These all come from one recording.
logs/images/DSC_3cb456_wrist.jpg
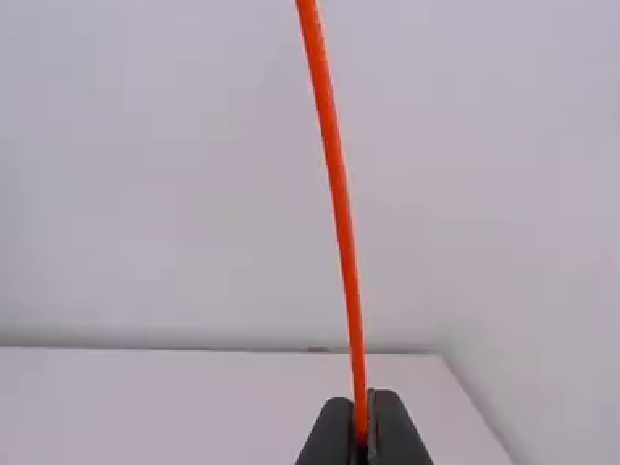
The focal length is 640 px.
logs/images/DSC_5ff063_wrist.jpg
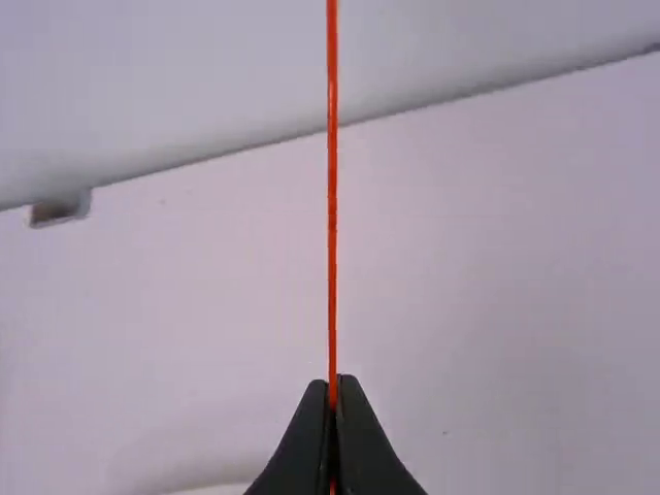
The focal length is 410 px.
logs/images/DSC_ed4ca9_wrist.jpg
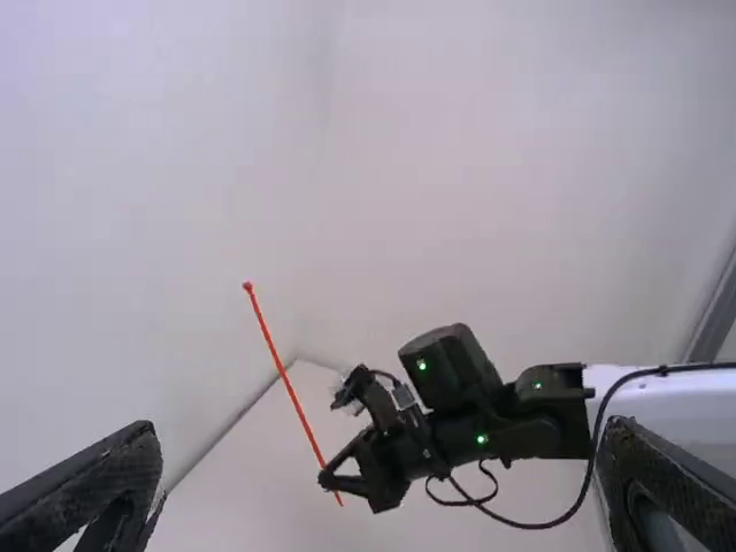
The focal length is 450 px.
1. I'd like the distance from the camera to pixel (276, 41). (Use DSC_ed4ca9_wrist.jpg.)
approx. 66.7 cm
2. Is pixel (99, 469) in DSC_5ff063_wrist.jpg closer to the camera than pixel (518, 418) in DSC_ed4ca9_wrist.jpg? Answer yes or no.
yes
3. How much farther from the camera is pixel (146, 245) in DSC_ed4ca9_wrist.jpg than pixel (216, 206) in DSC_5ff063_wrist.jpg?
15.2 cm
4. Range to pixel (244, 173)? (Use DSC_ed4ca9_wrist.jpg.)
approx. 67.8 cm
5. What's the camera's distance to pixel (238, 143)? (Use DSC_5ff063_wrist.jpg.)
approx. 39.6 cm
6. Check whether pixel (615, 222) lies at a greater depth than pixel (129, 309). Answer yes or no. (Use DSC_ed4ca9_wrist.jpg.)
yes
